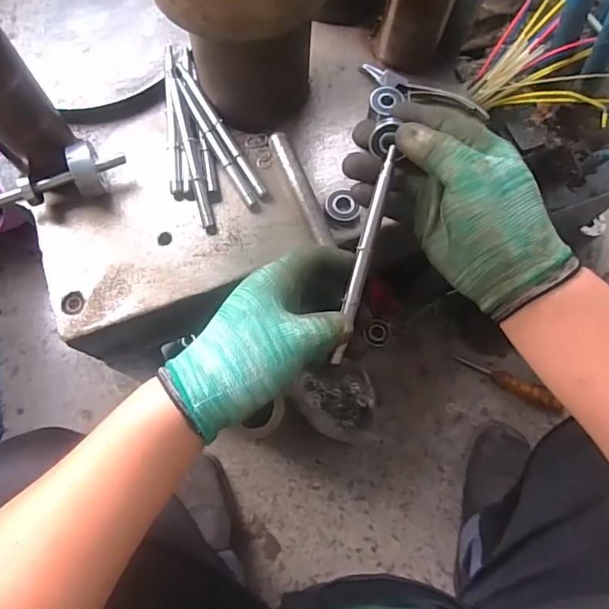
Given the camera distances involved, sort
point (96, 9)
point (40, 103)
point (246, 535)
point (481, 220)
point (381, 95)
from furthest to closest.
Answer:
point (246, 535) > point (96, 9) > point (381, 95) > point (40, 103) > point (481, 220)

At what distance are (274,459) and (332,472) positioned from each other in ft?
0.307

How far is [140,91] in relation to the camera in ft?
1.601

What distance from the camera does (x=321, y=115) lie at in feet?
1.667

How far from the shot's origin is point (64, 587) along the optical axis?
304mm

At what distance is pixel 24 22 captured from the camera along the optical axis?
50.0cm

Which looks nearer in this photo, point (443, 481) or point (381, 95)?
point (381, 95)

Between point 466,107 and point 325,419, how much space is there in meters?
0.489

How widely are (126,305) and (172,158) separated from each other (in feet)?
0.503

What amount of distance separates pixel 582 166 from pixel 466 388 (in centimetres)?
41.0

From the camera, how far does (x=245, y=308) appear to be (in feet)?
1.073

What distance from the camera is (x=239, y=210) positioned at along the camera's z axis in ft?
1.562

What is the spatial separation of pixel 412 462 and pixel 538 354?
0.541 m

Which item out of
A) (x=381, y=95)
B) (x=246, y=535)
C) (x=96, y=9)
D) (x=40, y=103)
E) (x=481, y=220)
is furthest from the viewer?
(x=246, y=535)

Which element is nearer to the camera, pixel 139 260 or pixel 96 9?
pixel 139 260

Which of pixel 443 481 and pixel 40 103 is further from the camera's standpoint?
pixel 443 481

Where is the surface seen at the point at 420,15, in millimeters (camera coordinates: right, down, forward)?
(112, -281, 465)

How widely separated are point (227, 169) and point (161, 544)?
0.327 m

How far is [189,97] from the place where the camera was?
1.536 ft

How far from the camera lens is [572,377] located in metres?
0.338

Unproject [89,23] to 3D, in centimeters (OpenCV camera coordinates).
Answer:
(-23.7, -31.0, 50.3)

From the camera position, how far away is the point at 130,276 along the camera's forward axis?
0.454 meters

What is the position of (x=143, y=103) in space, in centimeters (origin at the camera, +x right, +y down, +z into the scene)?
(-17.0, -21.2, 49.3)
